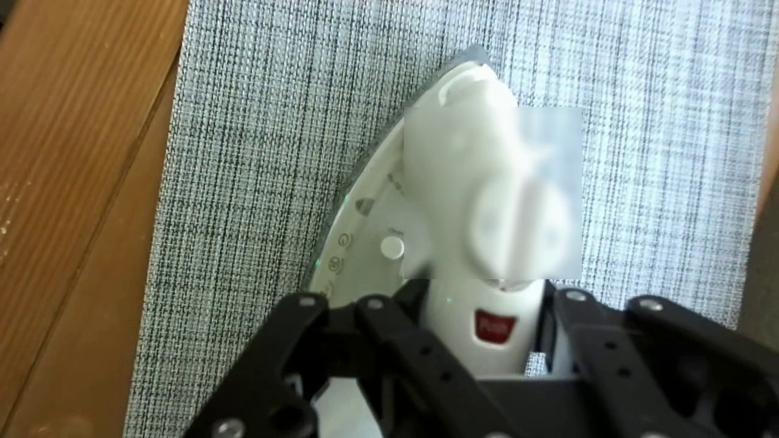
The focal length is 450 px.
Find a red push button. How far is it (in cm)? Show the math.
Pixel: (494, 326)
Edges: (475, 323), (511, 331)
Span in the image = sqrt((511 - 475)**2 + (331 - 323)**2) = 37 px
True span ~ 1.1 cm
Depth = focal length * true span / span in the image = 450 * 1.1 / 37 = 13.4 cm
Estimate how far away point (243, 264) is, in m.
0.23
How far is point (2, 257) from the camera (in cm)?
21.7
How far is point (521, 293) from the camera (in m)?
0.13
